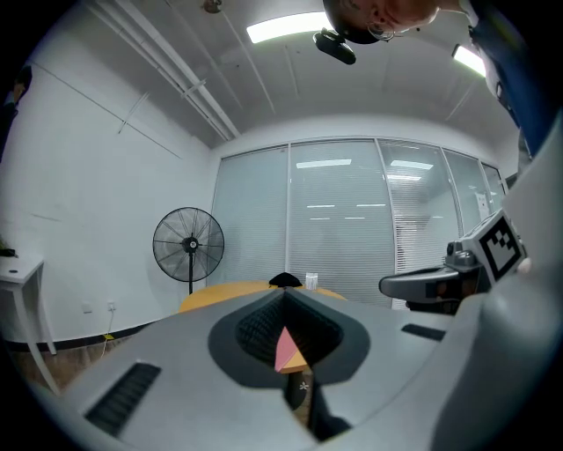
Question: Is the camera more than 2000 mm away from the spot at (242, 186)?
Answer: No.

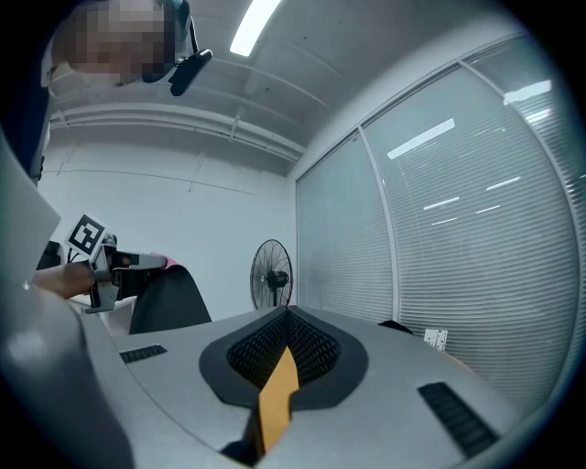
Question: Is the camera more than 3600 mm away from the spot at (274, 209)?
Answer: No.

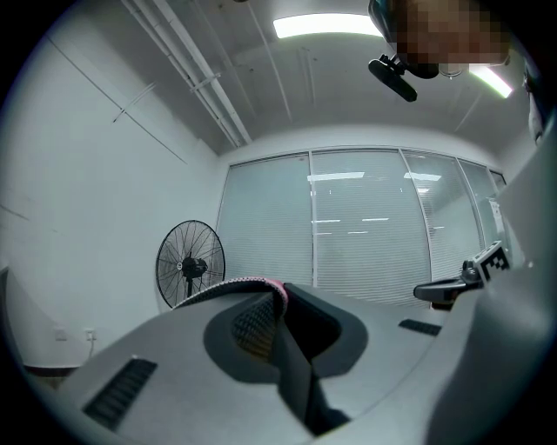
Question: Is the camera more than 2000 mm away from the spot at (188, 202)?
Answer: No.

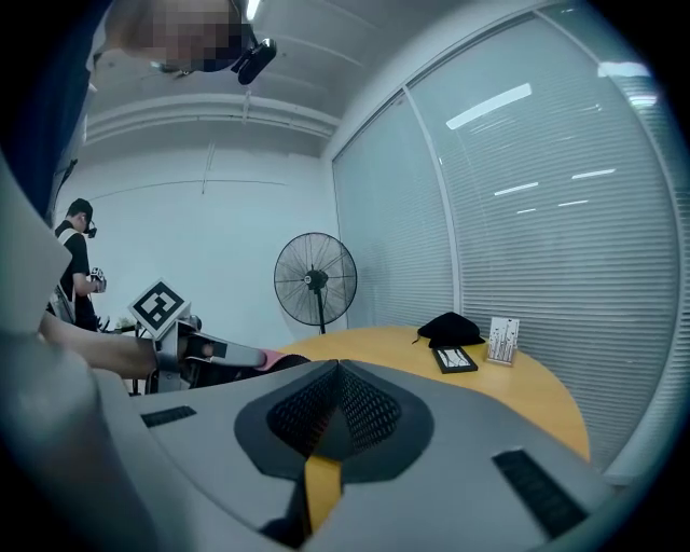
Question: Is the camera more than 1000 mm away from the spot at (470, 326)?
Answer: No.

